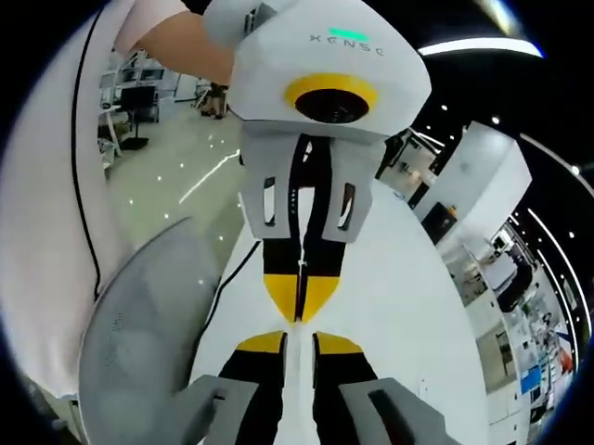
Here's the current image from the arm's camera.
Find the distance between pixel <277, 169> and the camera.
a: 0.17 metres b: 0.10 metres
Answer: b
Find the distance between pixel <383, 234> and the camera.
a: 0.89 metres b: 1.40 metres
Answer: a
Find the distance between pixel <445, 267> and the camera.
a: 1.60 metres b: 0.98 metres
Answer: b
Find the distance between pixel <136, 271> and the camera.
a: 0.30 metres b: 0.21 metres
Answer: b
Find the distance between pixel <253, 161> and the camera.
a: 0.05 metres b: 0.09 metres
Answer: b
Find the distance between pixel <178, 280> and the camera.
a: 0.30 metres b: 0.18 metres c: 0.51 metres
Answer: a
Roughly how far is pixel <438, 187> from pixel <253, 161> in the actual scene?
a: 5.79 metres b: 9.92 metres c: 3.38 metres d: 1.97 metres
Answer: c
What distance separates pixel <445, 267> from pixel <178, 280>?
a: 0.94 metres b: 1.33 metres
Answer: b
